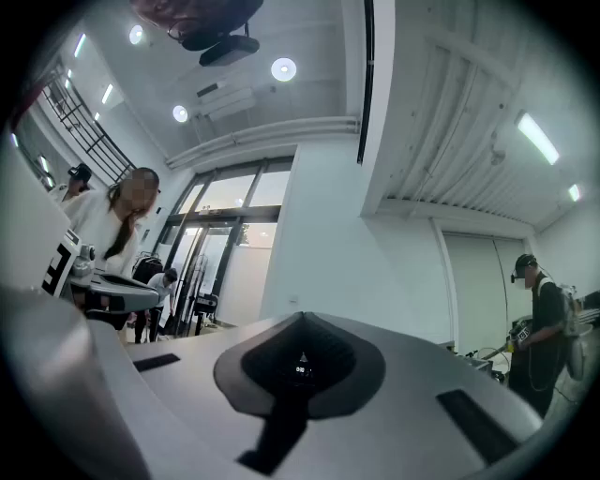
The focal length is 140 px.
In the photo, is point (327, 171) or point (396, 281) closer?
point (396, 281)

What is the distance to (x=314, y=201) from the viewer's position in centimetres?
230.6

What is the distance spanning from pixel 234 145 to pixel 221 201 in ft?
6.72

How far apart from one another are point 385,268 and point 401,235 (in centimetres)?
59.2

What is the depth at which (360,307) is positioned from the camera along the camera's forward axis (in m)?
1.49

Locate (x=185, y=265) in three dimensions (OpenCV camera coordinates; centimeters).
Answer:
(-249.7, 51.4, 252.9)

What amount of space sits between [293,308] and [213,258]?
1.95 metres

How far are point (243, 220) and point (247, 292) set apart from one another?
1463 millimetres

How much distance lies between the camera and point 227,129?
3864 millimetres

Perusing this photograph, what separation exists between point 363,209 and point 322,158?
173.1cm

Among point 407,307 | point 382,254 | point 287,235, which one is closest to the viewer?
point 407,307

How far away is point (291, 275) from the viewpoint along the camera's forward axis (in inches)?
70.24

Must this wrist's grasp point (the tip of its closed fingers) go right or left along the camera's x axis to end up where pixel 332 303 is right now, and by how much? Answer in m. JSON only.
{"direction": "right", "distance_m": 0.359}

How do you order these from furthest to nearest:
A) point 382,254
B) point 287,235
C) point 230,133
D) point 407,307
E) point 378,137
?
1. point 230,133
2. point 287,235
3. point 382,254
4. point 407,307
5. point 378,137

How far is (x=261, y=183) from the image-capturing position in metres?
3.38

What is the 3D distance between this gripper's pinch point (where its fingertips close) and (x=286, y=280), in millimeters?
1723

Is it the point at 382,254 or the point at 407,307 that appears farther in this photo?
the point at 382,254

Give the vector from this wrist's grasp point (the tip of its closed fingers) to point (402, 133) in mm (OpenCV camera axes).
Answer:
(908, -1023, 826)

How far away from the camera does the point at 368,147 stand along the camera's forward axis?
1408 mm

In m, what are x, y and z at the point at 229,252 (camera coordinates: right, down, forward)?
(-1.367, 0.205, 2.507)

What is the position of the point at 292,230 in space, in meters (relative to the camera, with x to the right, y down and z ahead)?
(-0.147, -0.172, 2.103)

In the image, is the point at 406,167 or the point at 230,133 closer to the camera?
the point at 406,167

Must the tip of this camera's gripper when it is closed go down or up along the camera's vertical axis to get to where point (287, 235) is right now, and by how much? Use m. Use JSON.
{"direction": "up", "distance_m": 0.140}

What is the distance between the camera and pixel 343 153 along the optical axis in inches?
113.83

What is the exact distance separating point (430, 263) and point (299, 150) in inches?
140.43

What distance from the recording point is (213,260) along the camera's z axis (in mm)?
2505

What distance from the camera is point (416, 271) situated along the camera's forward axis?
155.3 centimetres
